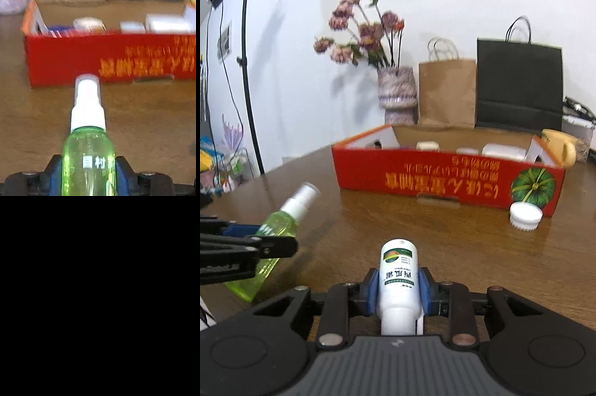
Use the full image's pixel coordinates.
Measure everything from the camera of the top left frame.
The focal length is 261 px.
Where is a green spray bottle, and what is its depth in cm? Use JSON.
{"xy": [89, 179], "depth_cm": 12.4}
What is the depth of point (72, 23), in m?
0.496
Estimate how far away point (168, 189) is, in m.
0.088
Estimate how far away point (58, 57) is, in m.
0.295
